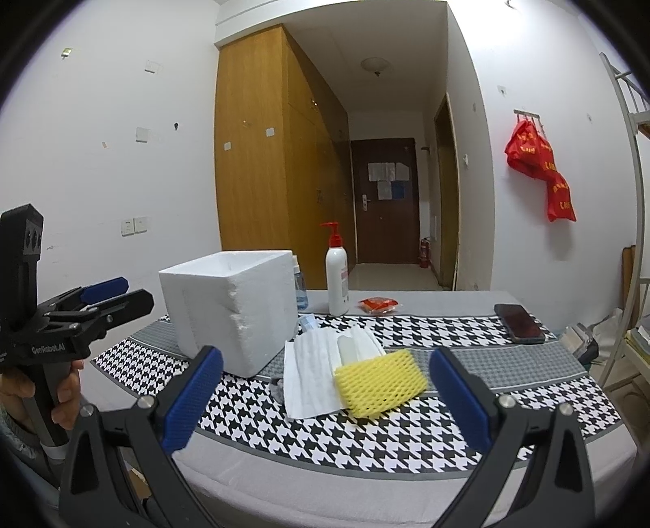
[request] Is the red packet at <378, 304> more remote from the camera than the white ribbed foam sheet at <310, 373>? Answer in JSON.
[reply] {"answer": true}
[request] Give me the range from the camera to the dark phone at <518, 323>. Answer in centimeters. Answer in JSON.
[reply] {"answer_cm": 38.2}
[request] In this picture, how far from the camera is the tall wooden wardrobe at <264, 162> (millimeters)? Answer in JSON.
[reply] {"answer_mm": 1524}
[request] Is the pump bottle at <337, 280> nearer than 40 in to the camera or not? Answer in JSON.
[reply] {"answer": true}
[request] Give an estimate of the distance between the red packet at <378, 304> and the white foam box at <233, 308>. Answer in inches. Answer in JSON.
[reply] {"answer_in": 12.6}
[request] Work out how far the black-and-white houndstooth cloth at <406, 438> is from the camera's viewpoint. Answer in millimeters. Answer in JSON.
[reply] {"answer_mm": 216}
